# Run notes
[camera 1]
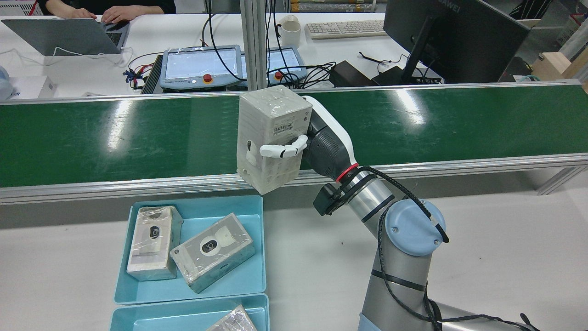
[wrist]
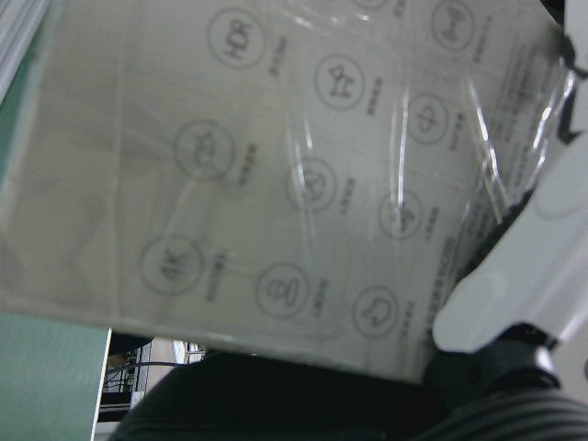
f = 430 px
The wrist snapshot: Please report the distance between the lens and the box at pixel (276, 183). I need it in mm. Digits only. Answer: 82
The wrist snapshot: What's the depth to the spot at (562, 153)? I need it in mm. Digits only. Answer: 94
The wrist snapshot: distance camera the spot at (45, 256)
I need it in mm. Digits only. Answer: 72
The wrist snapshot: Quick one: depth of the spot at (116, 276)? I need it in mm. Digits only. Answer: 75
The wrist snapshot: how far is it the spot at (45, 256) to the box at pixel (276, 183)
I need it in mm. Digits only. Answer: 42
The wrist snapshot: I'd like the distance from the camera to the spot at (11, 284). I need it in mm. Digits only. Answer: 71
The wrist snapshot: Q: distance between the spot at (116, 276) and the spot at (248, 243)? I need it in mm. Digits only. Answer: 24
